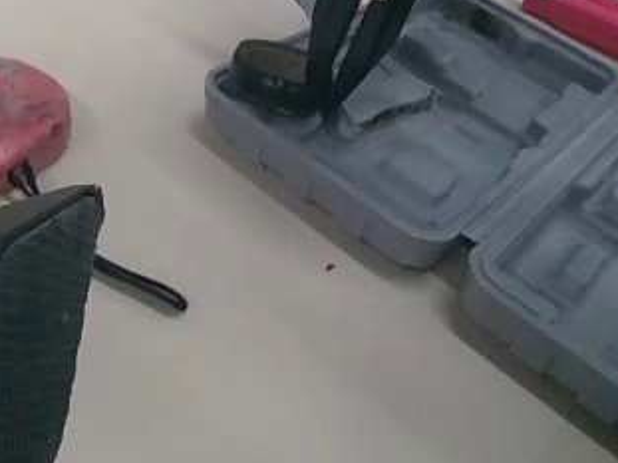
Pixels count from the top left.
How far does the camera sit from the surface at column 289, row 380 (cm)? 23.5 cm
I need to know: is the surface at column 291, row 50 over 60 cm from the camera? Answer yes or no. No
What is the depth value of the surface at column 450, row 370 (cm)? 25.2 cm
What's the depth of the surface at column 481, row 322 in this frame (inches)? 10.3 in
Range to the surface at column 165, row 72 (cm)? 33.2 cm
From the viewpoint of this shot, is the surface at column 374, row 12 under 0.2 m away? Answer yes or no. No
